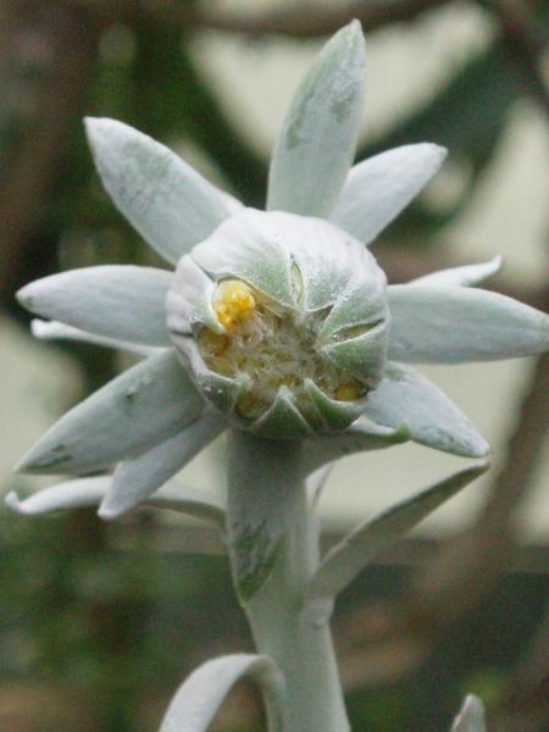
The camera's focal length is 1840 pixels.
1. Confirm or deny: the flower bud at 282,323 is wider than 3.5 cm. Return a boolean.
False
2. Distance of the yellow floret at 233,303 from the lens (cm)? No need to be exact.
14 cm.
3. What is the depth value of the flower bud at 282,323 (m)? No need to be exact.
0.14 m.
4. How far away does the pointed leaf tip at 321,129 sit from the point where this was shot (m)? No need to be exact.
0.15 m.
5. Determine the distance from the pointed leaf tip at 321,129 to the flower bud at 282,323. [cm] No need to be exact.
2 cm.
